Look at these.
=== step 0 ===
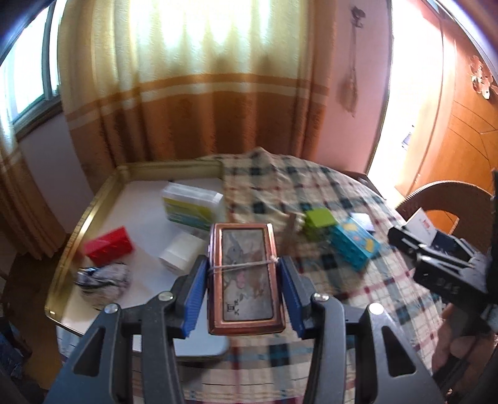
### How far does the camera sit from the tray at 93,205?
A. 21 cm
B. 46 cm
A. 21 cm

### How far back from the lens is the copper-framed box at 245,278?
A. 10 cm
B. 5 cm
A. 10 cm

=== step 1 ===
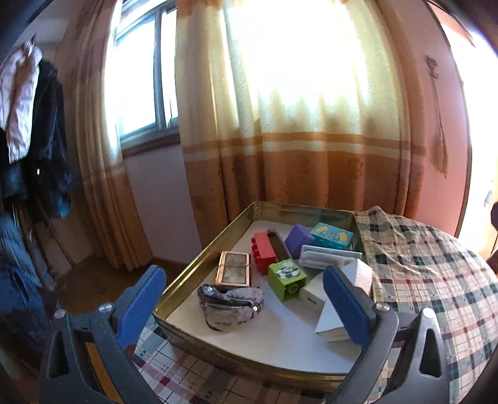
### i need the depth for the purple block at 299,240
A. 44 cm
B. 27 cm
B. 27 cm

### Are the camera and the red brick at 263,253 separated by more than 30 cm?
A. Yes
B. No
B. No

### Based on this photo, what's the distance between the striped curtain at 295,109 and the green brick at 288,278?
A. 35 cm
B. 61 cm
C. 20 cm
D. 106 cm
B. 61 cm

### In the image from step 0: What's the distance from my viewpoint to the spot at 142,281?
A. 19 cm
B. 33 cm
A. 19 cm

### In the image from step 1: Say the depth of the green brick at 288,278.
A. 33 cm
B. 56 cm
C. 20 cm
C. 20 cm

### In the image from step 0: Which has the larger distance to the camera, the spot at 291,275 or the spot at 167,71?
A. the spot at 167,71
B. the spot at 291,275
A. the spot at 167,71

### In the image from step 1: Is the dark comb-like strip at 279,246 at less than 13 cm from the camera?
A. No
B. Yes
A. No

